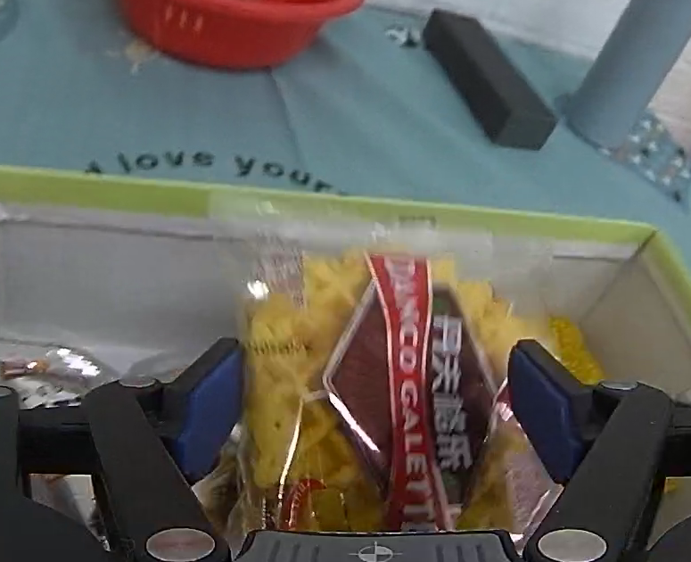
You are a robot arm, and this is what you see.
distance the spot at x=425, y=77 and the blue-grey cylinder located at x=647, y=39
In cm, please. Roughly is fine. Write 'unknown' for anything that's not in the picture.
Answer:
The distance is about 18 cm.
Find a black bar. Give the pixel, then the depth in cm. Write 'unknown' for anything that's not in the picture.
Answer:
x=487, y=75, 48 cm
